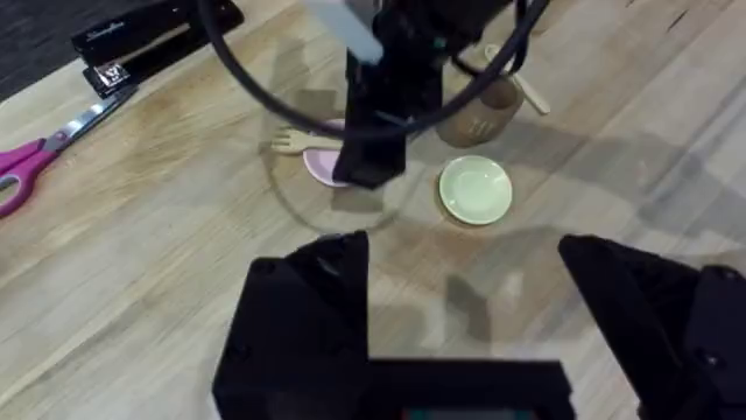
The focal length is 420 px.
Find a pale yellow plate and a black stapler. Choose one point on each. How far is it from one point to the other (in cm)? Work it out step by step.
Pale yellow plate: pixel (474, 187), depth ≈ 46.6 cm
Black stapler: pixel (141, 41), depth ≈ 44.2 cm
Difference across the image ≈ 38.4 cm
Depth difference = 46.6 − 44.2 = 2.4 cm
Straight-line distance = √(difference across the image² + depth difference²) = √(38.4² + 2.4²) = 38.5 cm
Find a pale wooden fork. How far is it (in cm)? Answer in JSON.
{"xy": [291, 141], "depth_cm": 45.9}
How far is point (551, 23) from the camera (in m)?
0.547
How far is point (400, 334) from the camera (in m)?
0.416
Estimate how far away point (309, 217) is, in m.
0.443
